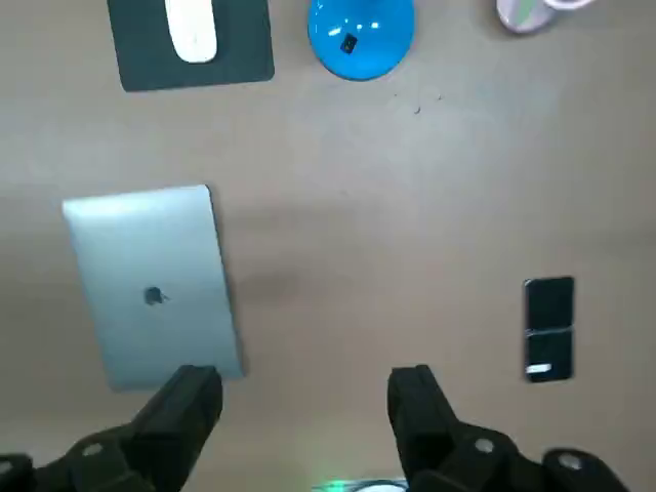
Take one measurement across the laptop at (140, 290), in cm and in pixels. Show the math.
Actual span ≈ 21.3 cm
Endpoints: (88, 301), (223, 275)
Span in pixels = sqrt((223 - 88)^2 + (301 - 275)^2) = 137 px
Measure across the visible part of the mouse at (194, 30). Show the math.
Actual span ≈ 5.6 cm
Endpoints: (170, 33), (214, 28)
Span in pixels = sqrt((214 - 170)^2 + (33 - 28)^2) = 44 px
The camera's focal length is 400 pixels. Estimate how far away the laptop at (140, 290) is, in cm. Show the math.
Distance = focal length * actual span / span in pixels = 400 * 21.3 / 137 = 62.2 cm
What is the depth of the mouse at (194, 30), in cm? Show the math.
Distance = focal length * actual span / span in pixels = 400 * 5.6 / 44 = 50.9 cm
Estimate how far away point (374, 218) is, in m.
0.570
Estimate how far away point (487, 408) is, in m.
0.635
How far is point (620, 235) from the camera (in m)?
0.574
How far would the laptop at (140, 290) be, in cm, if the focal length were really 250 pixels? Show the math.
Distance = focal length * actual span / span in pixels = 250 * 21.3 / 137 = 38.9 cm
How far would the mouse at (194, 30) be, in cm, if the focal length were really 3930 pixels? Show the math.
Distance = focal length * actual span / span in pixels = 3930 * 5.6 / 44 = 500.2 cm
